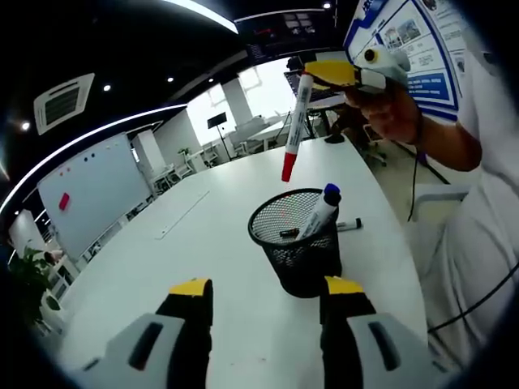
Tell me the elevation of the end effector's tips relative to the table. I'd estimate 9.3 centimeters.
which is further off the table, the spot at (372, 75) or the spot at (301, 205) The spot at (372, 75) is higher.
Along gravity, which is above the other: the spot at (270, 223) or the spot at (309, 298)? The spot at (270, 223) is higher.
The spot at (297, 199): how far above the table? It's 8.9 centimeters up.
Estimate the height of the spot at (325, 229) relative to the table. It's 9.0 centimeters up.
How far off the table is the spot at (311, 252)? It's 7.6 centimeters up.
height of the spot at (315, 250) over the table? It's 7.6 centimeters up.
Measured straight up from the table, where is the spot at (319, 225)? Its height is 9.5 centimeters.
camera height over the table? It's 18.7 centimeters up.
